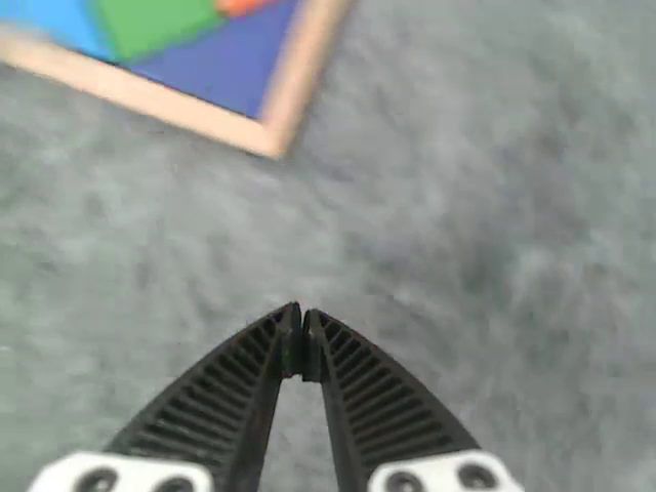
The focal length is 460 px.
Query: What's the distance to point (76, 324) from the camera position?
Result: 16.3 cm.
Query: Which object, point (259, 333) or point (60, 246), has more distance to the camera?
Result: Point (60, 246).
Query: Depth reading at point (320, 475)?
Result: 17.5 cm.
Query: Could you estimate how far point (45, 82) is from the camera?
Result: 15.8 cm.
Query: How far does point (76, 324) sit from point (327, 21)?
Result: 13.5 cm.
